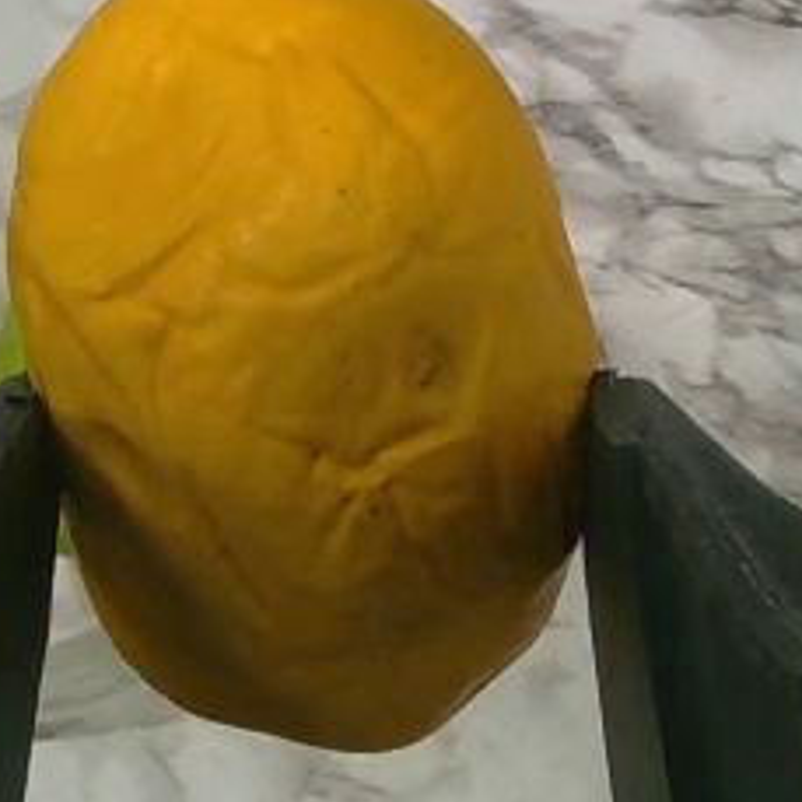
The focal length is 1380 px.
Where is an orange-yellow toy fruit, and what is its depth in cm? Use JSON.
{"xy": [295, 285], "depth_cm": 11.9}
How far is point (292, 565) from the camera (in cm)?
12.6
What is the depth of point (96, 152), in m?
0.13
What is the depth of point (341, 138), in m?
0.12
